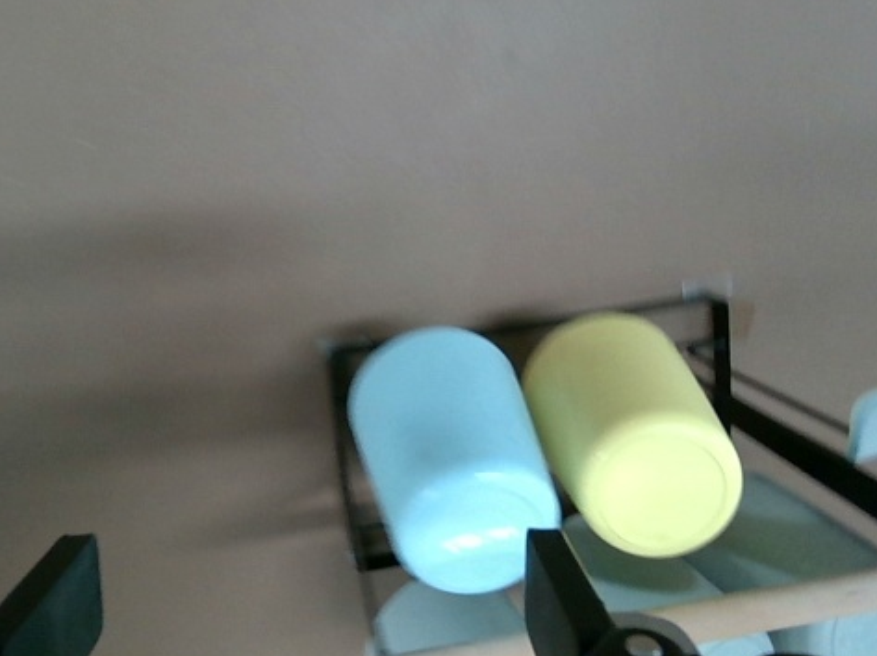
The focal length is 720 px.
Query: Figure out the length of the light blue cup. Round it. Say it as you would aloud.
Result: four inches
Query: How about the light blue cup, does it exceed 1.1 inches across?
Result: yes
